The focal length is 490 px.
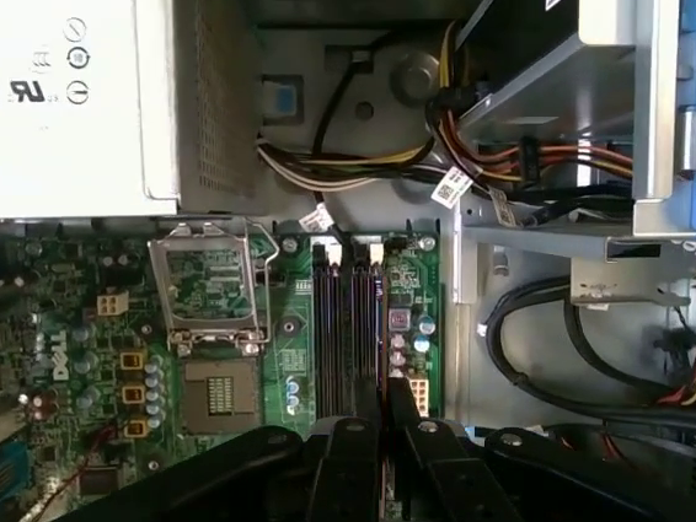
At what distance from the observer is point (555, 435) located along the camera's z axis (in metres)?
0.277

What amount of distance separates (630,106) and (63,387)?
29.3 centimetres

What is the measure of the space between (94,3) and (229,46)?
2.87 inches

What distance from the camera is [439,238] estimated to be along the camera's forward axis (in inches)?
10.21

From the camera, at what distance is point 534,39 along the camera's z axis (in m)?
0.135

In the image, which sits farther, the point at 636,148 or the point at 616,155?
the point at 616,155

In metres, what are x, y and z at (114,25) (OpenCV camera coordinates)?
(-0.052, -0.052, 0.106)

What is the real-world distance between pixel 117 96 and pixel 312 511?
95 mm

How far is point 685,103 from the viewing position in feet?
0.362

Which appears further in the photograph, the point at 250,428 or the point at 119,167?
the point at 250,428

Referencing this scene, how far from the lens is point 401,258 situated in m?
0.257

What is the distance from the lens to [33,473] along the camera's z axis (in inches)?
10.23

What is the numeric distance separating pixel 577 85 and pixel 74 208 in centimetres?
13.9

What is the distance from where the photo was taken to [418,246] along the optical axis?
257mm

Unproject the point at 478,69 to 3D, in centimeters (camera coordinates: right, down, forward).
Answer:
(5.1, -7.5, 18.8)

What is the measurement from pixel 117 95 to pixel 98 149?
13mm

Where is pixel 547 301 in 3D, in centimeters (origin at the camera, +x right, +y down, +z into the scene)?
(10.9, 2.2, 26.4)

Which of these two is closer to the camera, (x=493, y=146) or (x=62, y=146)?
(x=62, y=146)

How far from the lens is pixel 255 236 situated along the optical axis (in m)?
0.244

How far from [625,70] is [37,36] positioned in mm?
144

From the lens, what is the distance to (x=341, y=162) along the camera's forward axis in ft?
0.822

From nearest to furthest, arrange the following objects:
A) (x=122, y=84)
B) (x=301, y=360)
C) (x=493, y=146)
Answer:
(x=122, y=84) < (x=493, y=146) < (x=301, y=360)

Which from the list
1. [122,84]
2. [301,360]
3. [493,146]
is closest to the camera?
[122,84]
